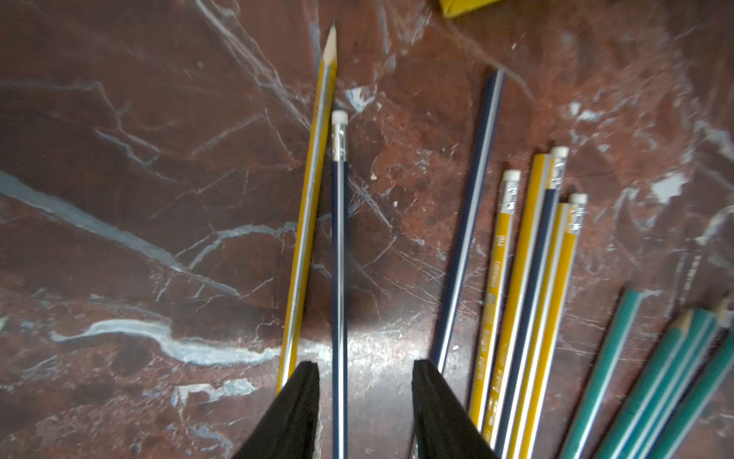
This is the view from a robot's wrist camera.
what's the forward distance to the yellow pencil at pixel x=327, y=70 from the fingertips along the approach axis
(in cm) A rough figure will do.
6 centimetres

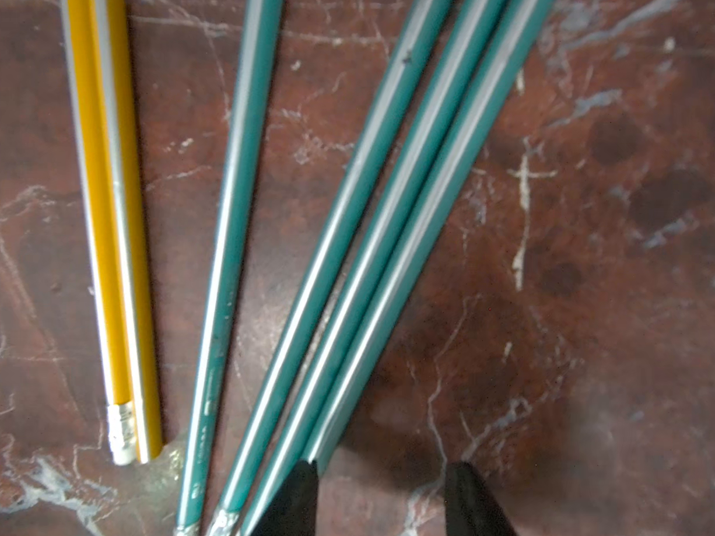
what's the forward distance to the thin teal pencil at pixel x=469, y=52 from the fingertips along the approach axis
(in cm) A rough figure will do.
2 centimetres

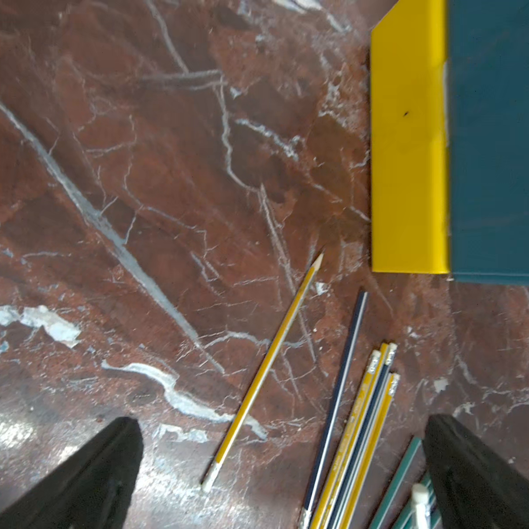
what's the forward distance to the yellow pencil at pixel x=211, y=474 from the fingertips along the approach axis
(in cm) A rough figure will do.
6 centimetres

